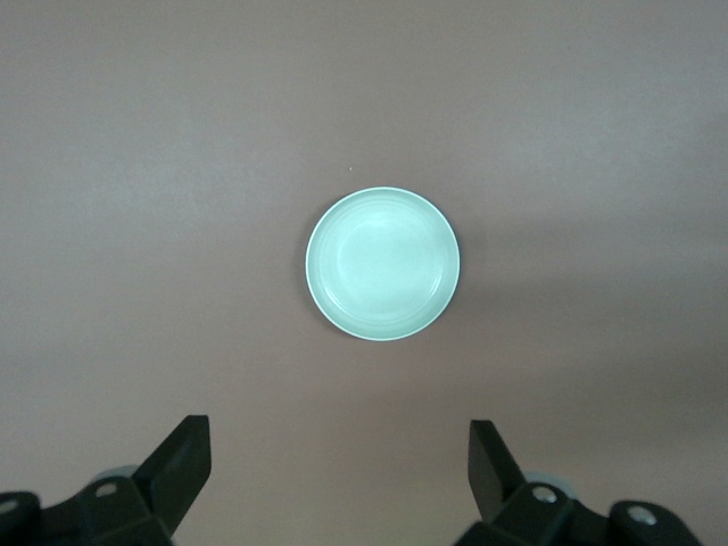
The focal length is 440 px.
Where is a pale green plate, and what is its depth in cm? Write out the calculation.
Pixel: (382, 256)
Edges: (306, 264), (458, 264)
Size in the image = 458 - 306 = 152 px
Physical size ≈ 17.9 cm
Depth = focal length × physical size / size in the image = 440 × 17.9 / 152 = 51.8 cm
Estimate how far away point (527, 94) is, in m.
0.503
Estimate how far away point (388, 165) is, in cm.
51.8
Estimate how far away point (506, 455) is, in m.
0.118
